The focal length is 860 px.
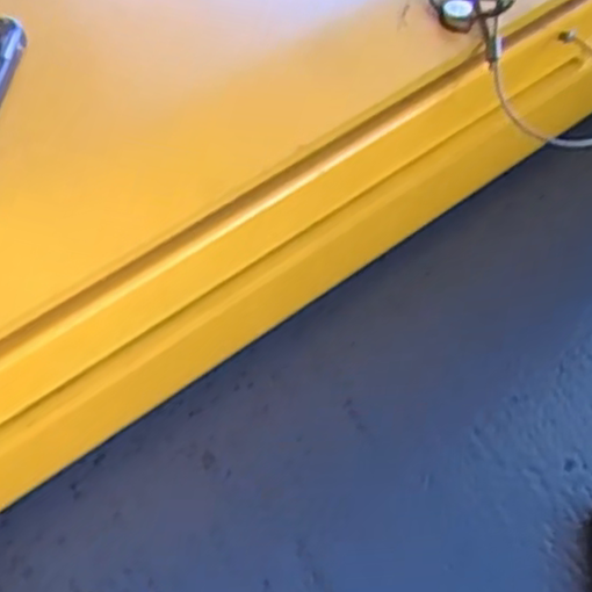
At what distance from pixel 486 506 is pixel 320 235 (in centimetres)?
16.4

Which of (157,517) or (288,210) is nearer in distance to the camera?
(288,210)

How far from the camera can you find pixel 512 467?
42.8 cm

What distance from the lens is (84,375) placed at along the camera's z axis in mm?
317

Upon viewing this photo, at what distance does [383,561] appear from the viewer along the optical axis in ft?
1.330

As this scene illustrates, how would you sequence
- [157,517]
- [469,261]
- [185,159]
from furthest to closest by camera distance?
[469,261] > [157,517] > [185,159]

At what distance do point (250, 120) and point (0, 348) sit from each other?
0.125 meters

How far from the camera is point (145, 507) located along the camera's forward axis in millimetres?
433

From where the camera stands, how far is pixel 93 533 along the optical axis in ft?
1.399

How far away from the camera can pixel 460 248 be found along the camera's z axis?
515 millimetres

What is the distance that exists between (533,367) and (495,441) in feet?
0.166

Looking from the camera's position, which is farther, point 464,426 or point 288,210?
point 464,426

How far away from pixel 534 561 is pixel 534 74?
0.222 metres

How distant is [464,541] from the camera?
40.7 centimetres

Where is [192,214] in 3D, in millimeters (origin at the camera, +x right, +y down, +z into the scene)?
(-36, -29, 304)

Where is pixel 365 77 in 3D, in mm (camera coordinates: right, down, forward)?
(26, -83, 326)

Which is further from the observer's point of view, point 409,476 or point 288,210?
point 409,476

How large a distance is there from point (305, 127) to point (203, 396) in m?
0.194

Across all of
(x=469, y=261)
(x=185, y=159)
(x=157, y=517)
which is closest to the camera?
(x=185, y=159)

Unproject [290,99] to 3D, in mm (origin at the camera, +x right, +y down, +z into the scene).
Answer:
(-2, -74, 327)

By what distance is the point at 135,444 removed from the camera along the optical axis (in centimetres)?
44.9

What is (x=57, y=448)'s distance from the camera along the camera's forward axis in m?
0.410

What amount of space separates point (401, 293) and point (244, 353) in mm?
100
